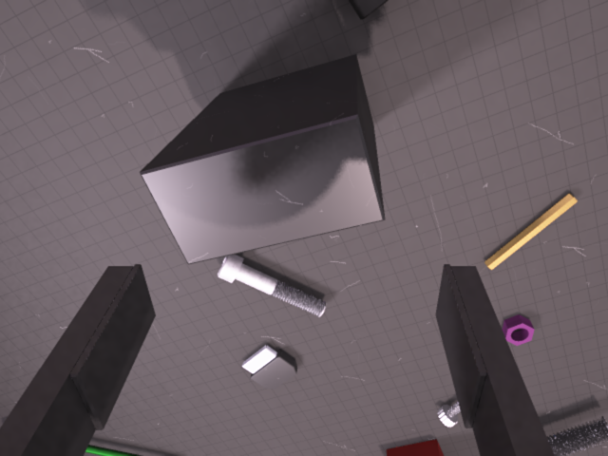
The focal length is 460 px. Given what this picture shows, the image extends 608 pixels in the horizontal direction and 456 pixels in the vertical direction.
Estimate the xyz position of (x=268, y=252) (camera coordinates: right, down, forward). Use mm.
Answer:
(-20, 14, 272)

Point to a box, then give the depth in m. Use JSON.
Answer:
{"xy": [272, 164], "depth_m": 0.137}

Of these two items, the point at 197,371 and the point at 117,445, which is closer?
the point at 197,371

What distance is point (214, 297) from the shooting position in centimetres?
29.3

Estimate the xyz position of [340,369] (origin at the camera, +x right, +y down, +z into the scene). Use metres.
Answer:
(0.025, 0.096, 0.315)

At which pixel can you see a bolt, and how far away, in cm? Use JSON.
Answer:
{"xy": [269, 285], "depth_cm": 26.9}

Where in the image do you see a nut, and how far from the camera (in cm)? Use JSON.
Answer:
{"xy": [520, 334], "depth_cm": 28.1}

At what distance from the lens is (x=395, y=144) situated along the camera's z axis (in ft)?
0.760

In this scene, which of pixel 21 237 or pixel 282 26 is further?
pixel 21 237

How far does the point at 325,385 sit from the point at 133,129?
0.206 meters

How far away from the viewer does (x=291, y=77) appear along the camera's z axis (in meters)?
0.208

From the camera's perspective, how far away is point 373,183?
0.137 meters

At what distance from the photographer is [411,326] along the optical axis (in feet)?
0.952

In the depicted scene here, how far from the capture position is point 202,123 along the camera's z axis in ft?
0.586

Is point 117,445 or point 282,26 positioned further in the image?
point 117,445

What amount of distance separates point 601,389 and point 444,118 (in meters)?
0.229

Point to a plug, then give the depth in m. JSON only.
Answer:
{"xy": [271, 367], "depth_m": 0.307}

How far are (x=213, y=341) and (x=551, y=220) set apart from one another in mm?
220

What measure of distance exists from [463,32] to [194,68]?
0.125m

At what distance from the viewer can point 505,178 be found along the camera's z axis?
235 mm

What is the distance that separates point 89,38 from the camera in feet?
0.727
